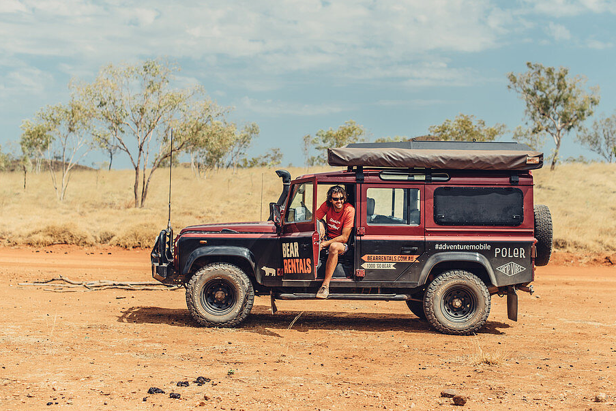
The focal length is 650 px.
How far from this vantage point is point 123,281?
14618 millimetres

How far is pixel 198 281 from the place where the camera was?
9.50 m

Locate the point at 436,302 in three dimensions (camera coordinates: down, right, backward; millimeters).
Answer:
(1410, 1878, -9412)

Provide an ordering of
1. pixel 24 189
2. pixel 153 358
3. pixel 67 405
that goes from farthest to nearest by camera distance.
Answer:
pixel 24 189 → pixel 153 358 → pixel 67 405

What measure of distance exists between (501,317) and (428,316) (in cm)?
239

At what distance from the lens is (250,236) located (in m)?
9.65

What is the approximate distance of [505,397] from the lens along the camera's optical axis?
20.6 feet

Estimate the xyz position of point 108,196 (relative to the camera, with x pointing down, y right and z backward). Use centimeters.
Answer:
(-60, -1331, -4347)

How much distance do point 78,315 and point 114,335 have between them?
1.69 metres

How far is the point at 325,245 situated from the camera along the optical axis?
9239mm

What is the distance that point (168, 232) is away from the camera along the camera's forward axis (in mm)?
10037

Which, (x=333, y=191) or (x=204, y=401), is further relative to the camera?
(x=333, y=191)

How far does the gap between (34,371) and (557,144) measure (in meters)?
43.6

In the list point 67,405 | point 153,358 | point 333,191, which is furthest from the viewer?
point 333,191

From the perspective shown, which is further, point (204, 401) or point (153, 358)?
point (153, 358)

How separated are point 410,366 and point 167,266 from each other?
4.04 metres

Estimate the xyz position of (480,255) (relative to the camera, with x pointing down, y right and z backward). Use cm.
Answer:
(72, 251, -937)

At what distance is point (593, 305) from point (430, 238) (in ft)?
17.6

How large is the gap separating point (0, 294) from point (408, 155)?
8114 mm

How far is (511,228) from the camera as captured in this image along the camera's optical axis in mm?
9353

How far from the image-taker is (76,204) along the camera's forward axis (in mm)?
36309

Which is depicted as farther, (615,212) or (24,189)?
(24,189)

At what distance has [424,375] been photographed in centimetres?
707
